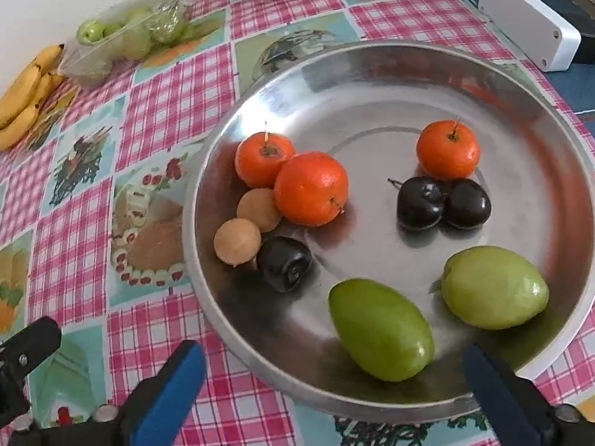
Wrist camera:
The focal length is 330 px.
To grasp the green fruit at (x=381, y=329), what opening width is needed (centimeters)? roughly 3.5 centimeters
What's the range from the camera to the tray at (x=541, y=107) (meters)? I'd estimate 0.163 meters.
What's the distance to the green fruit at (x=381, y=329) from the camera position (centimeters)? Close to 13.2 centimeters.
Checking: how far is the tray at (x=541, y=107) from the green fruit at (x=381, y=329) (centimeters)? That's roughly 16.7 centimeters.
